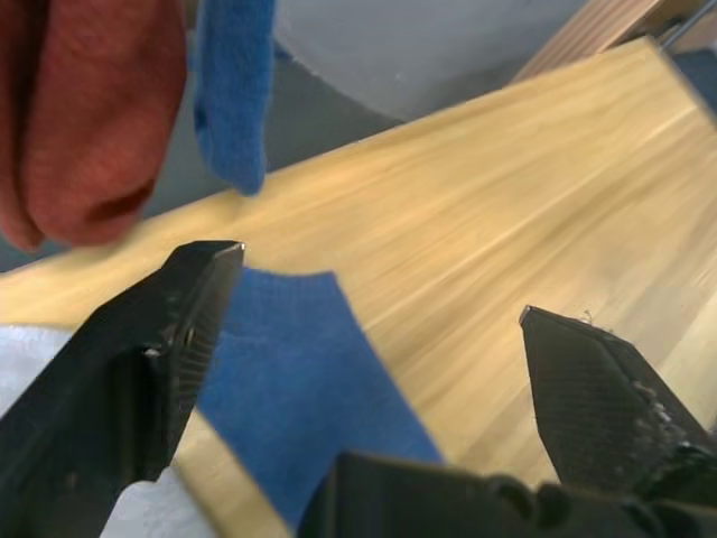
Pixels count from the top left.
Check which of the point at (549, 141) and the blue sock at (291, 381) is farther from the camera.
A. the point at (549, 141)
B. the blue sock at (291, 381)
A
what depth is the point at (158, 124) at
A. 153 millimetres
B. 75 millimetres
A
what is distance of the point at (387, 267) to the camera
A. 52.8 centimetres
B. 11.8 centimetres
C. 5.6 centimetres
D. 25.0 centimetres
D
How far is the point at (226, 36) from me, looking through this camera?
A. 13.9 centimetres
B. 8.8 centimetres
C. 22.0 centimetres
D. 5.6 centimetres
A
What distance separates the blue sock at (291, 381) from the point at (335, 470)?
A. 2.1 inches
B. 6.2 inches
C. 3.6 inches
B
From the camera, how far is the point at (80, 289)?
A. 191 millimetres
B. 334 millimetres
A
